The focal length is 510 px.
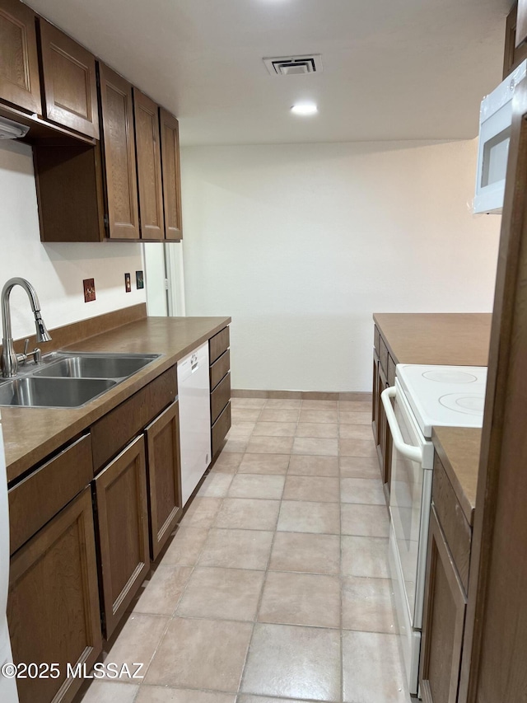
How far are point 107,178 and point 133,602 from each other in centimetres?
185

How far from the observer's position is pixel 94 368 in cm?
237

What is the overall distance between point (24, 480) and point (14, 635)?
0.36 metres

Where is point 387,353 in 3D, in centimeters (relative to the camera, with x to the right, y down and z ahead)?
(67, 1, 276)

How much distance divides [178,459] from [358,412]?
228 cm

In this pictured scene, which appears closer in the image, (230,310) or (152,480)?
(152,480)

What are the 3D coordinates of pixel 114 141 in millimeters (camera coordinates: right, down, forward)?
(-714, -1009, 2463)

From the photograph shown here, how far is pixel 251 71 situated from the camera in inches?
96.0

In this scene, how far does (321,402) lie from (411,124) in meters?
2.38

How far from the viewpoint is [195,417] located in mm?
2789

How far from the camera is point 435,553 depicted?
133cm

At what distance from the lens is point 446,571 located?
1.17 meters

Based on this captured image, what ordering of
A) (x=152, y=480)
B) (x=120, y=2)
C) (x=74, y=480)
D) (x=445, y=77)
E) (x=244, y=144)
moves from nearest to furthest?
(x=74, y=480)
(x=120, y=2)
(x=152, y=480)
(x=445, y=77)
(x=244, y=144)

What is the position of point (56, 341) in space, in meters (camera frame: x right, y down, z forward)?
(-1.00, -0.05, 2.48)

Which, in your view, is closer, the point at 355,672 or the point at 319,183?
the point at 355,672

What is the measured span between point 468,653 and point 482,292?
3879 millimetres

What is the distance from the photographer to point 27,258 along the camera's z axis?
2273mm

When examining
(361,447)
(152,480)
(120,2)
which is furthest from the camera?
(361,447)

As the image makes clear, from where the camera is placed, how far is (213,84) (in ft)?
8.64

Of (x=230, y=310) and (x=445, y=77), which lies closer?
(x=445, y=77)

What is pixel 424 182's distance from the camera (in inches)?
167

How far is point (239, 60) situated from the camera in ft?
7.52

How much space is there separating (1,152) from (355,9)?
147 cm
